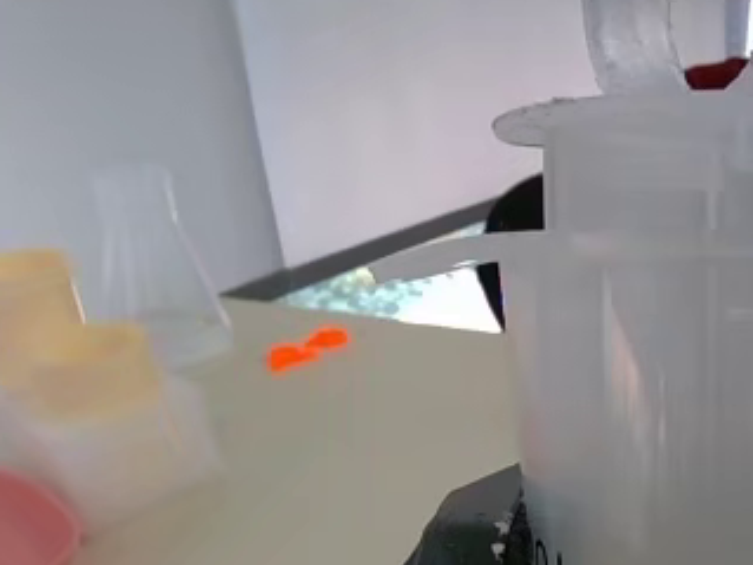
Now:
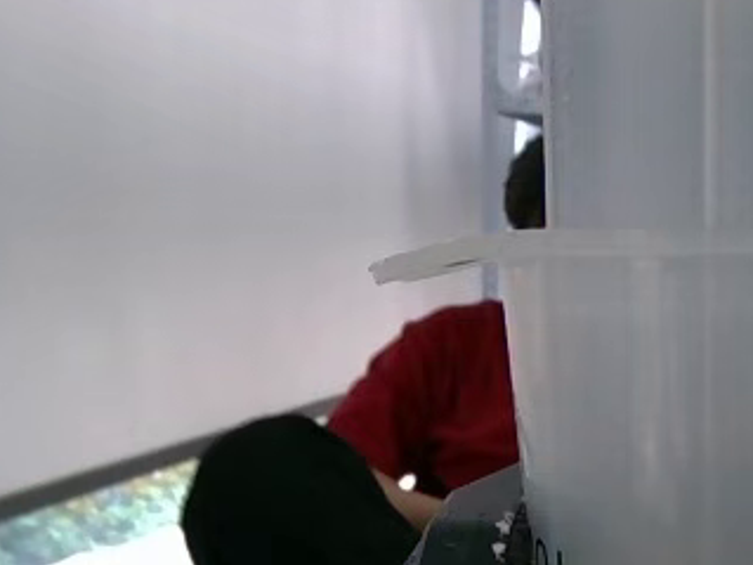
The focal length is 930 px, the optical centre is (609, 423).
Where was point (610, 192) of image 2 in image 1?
moved
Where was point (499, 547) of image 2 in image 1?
on the gripper
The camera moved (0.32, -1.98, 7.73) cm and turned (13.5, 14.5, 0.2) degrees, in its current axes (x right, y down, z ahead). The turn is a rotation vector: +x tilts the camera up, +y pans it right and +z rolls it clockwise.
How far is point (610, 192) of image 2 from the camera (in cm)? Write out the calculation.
Same point in image 1: it moved, so can't triangulate
Estimated depth: about 7.9 cm
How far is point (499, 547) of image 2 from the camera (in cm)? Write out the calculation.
Same point in image 1: it moves with the camera, so can't triangulate
Estimated depth: about 8.0 cm
